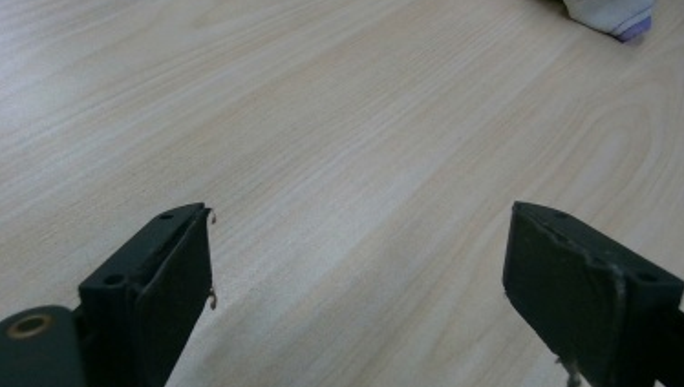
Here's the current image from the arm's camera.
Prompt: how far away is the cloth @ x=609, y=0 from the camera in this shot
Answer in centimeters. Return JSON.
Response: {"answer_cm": 23.4}

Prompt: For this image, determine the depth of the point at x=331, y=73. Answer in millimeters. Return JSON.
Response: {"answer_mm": 185}

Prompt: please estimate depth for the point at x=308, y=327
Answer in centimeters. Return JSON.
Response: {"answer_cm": 11.9}

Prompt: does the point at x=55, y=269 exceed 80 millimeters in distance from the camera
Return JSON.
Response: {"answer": true}

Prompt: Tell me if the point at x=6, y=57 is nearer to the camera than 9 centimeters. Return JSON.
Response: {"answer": false}

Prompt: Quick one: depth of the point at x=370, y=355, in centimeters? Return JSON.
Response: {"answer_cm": 11.8}

